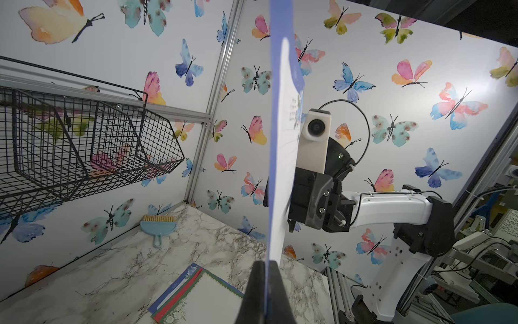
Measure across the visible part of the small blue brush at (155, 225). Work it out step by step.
Real size: about 11.9 cm
Endpoints: (143, 215), (167, 235)
Apparent size = sqrt((167 - 143)^2 + (235 - 215)^2) = 31 px
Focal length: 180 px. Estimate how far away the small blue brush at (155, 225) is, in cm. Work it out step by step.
Distance from the camera = focal length * real size / apparent size = 180 * 11.9 / 31 = 69.1 cm
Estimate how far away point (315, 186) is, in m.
0.22
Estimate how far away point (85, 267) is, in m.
0.46
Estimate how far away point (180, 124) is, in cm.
66.9
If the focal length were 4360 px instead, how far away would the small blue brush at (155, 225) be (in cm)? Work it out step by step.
Distance from the camera = focal length * real size / apparent size = 4360 * 11.9 / 31 = 1673.7 cm
